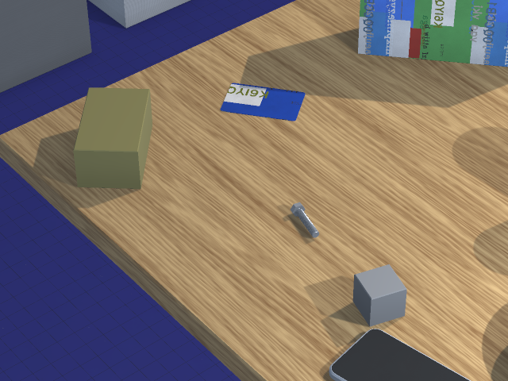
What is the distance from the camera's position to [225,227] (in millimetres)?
1432

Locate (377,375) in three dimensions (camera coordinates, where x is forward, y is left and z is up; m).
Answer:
(1.265, -0.110, -0.165)

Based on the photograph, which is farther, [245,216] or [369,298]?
[245,216]

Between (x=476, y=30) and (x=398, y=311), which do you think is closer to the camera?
(x=398, y=311)

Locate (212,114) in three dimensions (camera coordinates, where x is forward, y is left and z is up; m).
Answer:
(1.575, 0.046, 0.084)

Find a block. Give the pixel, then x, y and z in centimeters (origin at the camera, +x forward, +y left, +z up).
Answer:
(379,295), at (130.3, -11.5, -9.6)

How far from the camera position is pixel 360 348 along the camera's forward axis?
4.235 ft

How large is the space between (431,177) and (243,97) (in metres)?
0.244

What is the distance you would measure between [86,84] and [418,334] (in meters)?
2.015

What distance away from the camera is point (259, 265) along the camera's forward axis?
4.556 ft

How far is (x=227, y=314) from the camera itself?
4.388ft

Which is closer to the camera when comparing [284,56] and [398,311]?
[398,311]

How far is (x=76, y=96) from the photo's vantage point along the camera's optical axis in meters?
3.189

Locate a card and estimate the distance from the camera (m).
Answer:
[263,101], 1.591 m

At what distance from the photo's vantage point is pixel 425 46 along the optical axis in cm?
163.8

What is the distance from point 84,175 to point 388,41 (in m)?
0.404

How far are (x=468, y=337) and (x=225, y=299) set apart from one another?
231mm

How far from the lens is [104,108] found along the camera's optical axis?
1.503 m

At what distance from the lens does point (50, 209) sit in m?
2.895
